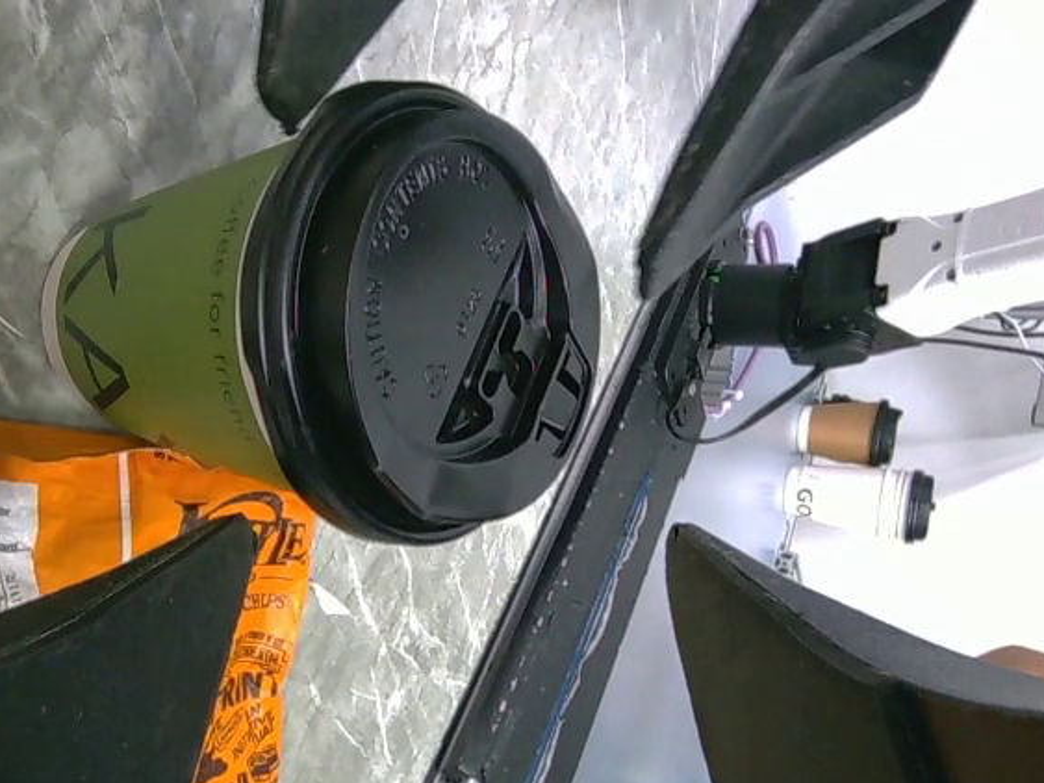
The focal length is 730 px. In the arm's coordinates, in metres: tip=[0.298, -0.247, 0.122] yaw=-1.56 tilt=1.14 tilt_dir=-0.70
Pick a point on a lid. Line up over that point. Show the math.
Lid: pixel (451, 314)
Going straight down, the gripper lands at: (190, 487)
Error right in the image ≈ -0.009 m (measured parallel to the ground, though from here the point appears right of the landing spot)
Error up in the image ≈ 0.044 m
Image right, in the arm's axes = (cos(yaw), sin(yaw)) = (cos(-1.56), sin(-1.56)) = (0.011, -1.000)
Image up, in the arm's axes = (-sin(yaw), cos(yaw)) = (1.000, 0.011)
Move = error right × image right + error up × image up = -0.009 × (0.011, -1.000) + 0.044 × (1.000, 0.011) = (0.044, 0.009) m
Goal = tip + move = (0.298, -0.247) + (0.044, 0.009) = (0.342, -0.238) m
Distance to move = √(0.044² + 0.009²) = 0.045 m
Already lined up (within 0.02 m)? 0.045 ≥ 0.02, so no
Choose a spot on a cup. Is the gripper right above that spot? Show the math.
Cup: pixel (347, 316)
Going straight down, the gripper lands at: (190, 487)
Error right in the image ≈ -0.038 m (measured parallel to the ground, though from here the point appears right of the landing spot)
Error up in the image ≈ 0.042 m
Image right, in the arm's axes = (cos(yaw), sin(yaw)) = (cos(-1.56), sin(-1.56)) = (0.011, -1.000)
Image up, in the arm's axes = (-sin(yaw), cos(yaw)) = (1.000, 0.011)
Move = error right × image right + error up × image up = -0.038 × (0.011, -1.000) + 0.042 × (1.000, 0.011) = (0.042, 0.038) m
Goal = tip + move = (0.298, -0.247) + (0.042, 0.038) = (0.340, -0.209) m
Distance to move = √(0.042² + 0.038²) = 0.057 m
Lined up (within 0.02 m)? 0.057 ≥ 0.02, so no
